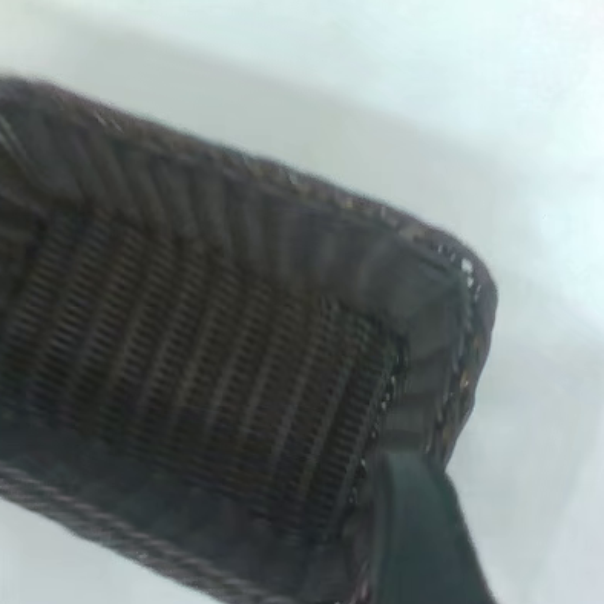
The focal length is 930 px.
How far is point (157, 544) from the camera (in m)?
0.420
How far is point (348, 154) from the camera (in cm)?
53.5
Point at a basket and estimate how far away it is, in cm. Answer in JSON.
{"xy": [160, 345], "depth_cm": 53.2}
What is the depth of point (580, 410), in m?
0.495
